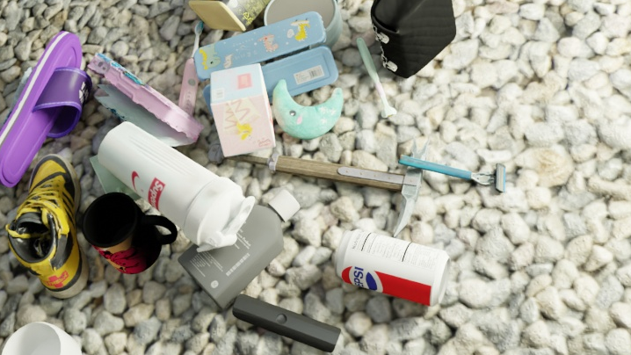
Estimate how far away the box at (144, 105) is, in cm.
123.3
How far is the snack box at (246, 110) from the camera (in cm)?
117.0
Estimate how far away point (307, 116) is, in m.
1.171
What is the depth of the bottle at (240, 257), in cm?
110.0
